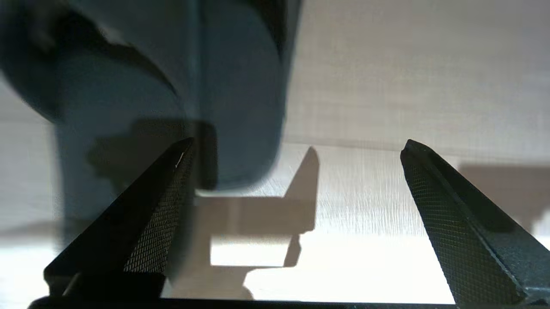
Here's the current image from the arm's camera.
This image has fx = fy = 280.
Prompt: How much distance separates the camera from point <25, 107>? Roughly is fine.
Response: 0.19 metres

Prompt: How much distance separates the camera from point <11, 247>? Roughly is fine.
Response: 0.18 metres

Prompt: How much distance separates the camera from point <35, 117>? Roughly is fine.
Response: 0.19 metres

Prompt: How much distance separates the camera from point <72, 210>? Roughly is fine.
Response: 0.19 metres

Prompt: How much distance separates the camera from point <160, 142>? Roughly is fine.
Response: 0.20 metres

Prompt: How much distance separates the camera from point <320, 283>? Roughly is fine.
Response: 0.21 metres

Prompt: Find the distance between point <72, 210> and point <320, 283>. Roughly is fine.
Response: 0.18 metres

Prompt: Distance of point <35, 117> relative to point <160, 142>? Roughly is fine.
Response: 0.08 metres

